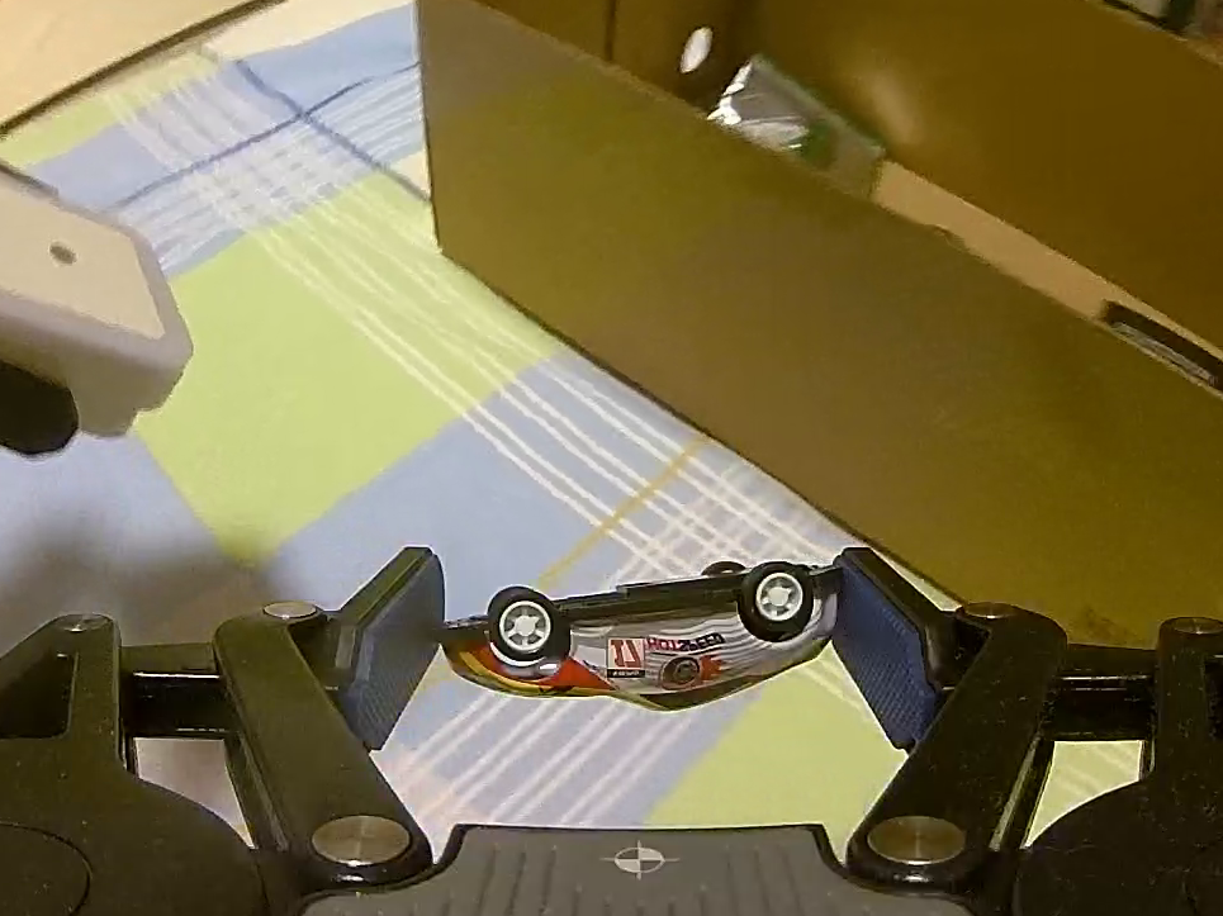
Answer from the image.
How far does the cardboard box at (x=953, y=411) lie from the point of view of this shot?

25.0 cm

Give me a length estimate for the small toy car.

5.3 cm

